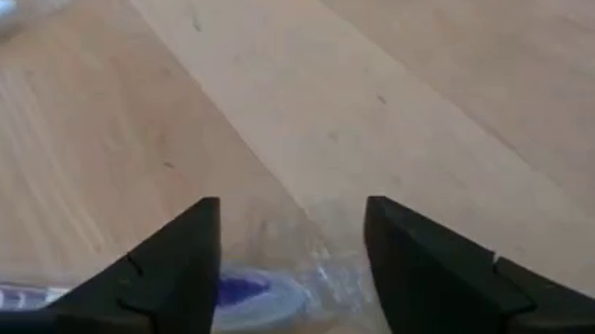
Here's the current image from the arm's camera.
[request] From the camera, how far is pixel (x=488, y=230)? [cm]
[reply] 11.0 centimetres
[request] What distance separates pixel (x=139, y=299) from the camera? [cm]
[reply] 6.0 centimetres
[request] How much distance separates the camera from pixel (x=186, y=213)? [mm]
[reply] 94 millimetres
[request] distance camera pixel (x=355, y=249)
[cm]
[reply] 11.4 centimetres
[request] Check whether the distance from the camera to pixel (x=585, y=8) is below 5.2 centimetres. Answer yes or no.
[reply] no
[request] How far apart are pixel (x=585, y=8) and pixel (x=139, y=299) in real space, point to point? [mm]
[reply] 129 millimetres
